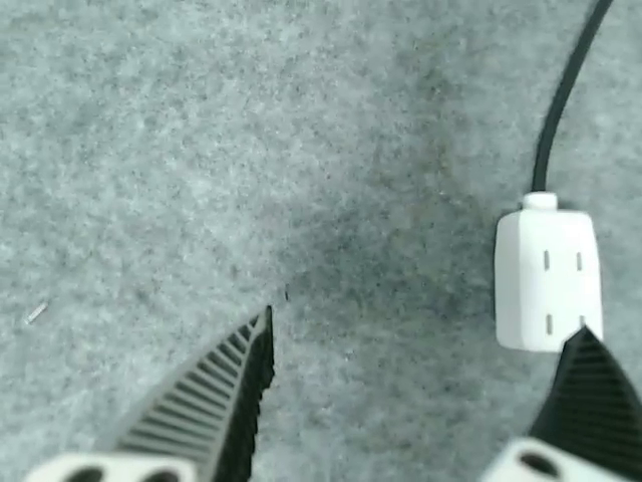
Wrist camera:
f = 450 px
Q1. Next: overall length of the socket. Report lengths in inches. A rough figure will do.
A1. 2

Q2. distance from camera to the socket (inches)? A rough figure will do.
A2. 6

